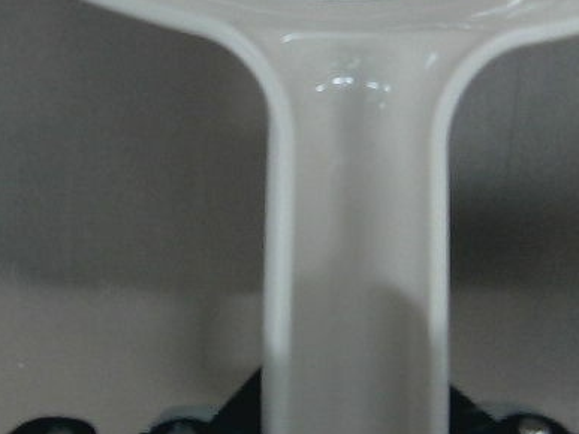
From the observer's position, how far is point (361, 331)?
12.5cm

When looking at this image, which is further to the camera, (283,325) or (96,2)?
(96,2)

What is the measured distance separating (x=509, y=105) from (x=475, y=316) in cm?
6.1

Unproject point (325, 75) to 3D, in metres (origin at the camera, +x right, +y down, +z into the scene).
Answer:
(0.007, -0.026, 0.127)

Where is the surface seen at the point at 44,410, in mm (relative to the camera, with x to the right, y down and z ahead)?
(-70, 56, 203)

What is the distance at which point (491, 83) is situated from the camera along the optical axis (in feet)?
0.617

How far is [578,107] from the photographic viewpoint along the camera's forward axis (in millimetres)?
191

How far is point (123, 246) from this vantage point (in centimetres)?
19.2

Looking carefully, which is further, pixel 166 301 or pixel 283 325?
pixel 166 301

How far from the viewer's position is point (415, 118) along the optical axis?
0.127 metres

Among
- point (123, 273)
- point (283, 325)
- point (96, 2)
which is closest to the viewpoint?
point (283, 325)

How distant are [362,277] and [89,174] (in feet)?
0.306

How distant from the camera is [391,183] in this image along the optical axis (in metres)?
0.127

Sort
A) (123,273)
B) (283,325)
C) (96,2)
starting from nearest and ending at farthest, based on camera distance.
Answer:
(283,325), (96,2), (123,273)

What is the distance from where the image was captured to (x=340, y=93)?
12.7cm

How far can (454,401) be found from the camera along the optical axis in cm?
12.3

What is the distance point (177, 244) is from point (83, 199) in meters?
0.028

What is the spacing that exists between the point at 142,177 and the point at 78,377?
6.2 centimetres

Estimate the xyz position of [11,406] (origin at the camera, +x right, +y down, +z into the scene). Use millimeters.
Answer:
(-80, 54, 202)

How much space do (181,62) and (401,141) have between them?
0.077 m

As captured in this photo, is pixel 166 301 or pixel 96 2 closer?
pixel 96 2

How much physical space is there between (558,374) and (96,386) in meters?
0.136

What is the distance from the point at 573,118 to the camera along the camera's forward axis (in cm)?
19.2
